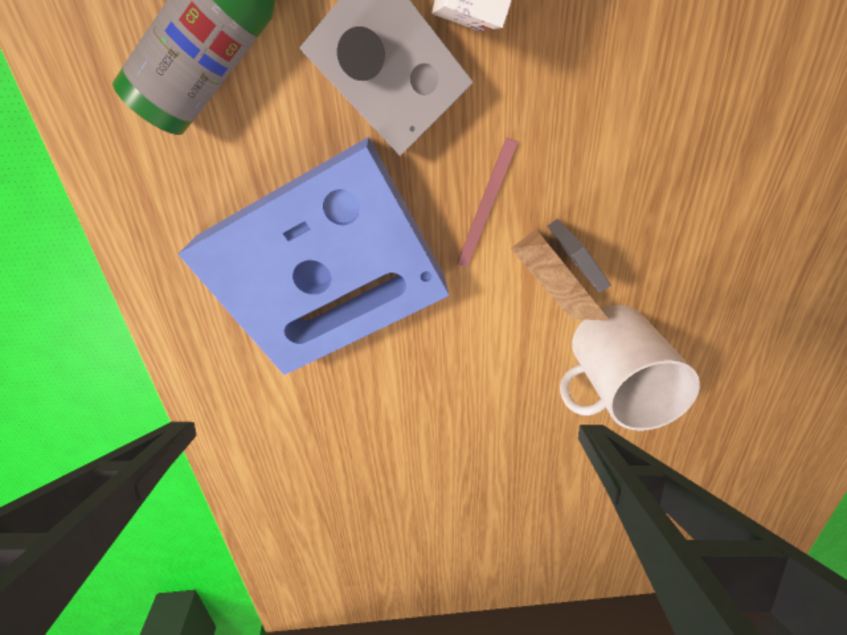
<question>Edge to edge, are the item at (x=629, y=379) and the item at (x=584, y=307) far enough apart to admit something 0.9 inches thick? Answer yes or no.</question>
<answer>no</answer>
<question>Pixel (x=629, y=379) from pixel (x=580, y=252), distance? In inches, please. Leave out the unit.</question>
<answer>8.6</answer>
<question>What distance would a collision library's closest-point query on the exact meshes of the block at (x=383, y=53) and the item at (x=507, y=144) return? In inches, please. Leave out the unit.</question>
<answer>2.4</answer>
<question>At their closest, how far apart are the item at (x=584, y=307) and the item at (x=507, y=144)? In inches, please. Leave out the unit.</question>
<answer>1.5</answer>
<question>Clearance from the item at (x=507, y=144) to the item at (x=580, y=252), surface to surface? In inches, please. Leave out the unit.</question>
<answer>2.5</answer>
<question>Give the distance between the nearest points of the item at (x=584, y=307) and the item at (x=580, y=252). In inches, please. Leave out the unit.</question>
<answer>0.3</answer>
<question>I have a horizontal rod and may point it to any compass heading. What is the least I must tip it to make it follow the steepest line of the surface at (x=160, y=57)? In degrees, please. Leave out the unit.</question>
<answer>13</answer>
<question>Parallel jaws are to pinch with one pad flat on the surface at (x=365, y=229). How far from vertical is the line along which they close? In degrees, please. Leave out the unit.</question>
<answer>0</answer>
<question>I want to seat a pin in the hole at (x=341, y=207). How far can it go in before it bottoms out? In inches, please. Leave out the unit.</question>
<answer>0.3</answer>
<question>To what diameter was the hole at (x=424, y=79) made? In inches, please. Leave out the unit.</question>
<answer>0.9</answer>
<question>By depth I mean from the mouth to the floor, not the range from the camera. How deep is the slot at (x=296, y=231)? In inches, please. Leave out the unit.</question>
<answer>0.3</answer>
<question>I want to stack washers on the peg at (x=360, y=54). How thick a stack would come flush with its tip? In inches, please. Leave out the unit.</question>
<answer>1.0</answer>
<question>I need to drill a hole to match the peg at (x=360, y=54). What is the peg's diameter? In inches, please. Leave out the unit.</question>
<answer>1.4</answer>
